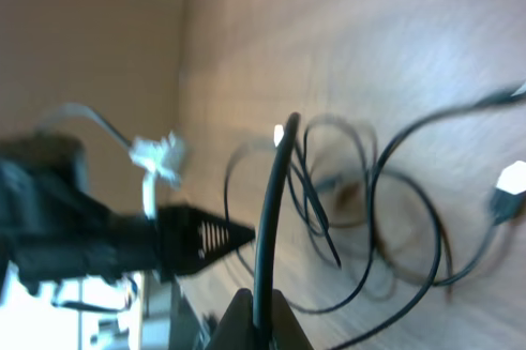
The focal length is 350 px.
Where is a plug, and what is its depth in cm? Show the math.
Location: (517, 177)
Endpoints: (495, 224), (525, 162)
Apparent span = sqrt((525 - 495)^2 + (224 - 162)^2) = 69 px
Real span: about 4.0 cm
Distance = focal length * real span / apparent span = 350 * 4.0 / 69 = 20.3 cm
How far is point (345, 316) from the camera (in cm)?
32.6
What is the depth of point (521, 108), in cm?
19.8
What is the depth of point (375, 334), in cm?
29.3
